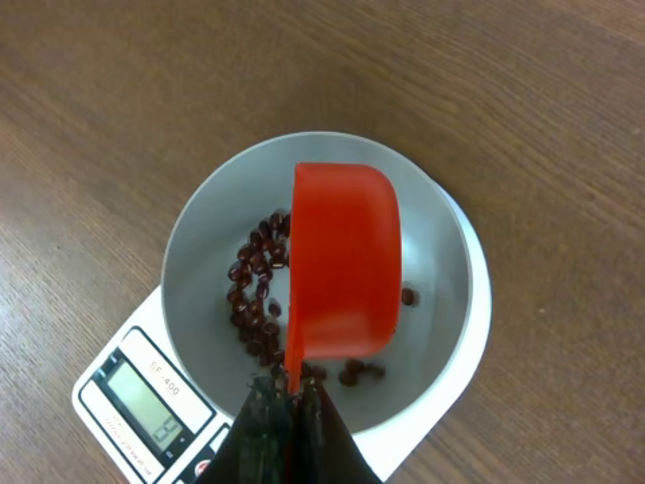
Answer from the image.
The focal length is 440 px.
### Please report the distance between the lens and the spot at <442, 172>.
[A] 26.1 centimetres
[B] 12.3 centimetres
A

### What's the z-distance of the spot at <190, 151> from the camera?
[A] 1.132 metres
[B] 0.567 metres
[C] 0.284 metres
C

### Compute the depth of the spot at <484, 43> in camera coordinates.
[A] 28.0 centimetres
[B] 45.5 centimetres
A

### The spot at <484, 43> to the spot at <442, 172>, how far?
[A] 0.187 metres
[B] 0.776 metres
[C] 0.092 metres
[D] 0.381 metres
C

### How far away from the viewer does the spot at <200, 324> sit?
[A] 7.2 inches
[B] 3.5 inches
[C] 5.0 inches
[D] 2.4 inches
A

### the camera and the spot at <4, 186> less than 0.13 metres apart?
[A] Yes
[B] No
B

